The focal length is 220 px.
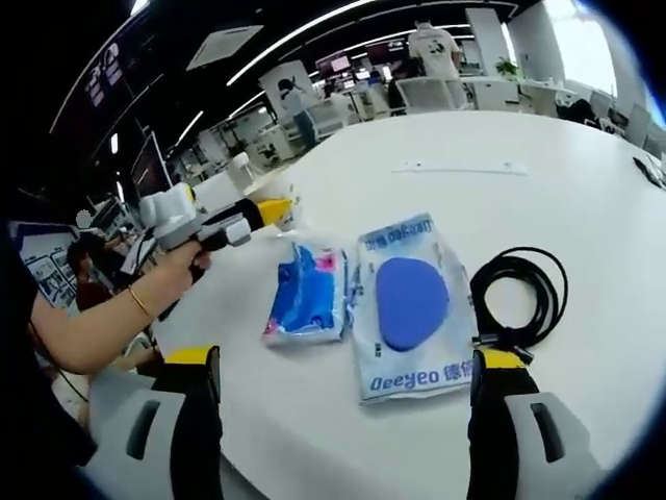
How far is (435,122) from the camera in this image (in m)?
0.638

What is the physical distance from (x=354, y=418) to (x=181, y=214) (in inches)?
11.14

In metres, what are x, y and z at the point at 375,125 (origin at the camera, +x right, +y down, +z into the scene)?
(0.139, -0.557, 0.831)

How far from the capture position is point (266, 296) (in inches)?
12.38

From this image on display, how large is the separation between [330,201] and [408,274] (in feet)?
0.890

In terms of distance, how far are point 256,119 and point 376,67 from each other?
13.379 ft

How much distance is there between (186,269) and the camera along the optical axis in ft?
0.748

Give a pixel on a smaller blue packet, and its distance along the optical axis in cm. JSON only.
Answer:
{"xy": [306, 294], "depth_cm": 25.1}

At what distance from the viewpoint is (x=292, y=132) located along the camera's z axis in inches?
139.68

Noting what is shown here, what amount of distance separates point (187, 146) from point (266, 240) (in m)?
6.295

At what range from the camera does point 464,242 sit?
0.251 m

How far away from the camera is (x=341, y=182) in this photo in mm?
499

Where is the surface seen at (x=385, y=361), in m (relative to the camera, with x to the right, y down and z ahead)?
(0.038, 0.098, 0.179)

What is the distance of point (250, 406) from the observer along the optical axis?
191 millimetres

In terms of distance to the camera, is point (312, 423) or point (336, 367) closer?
point (312, 423)

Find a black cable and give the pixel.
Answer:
(520, 296)

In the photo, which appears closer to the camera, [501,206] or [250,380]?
[250,380]

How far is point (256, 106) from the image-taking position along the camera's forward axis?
4.774m

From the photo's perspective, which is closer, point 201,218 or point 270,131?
point 201,218
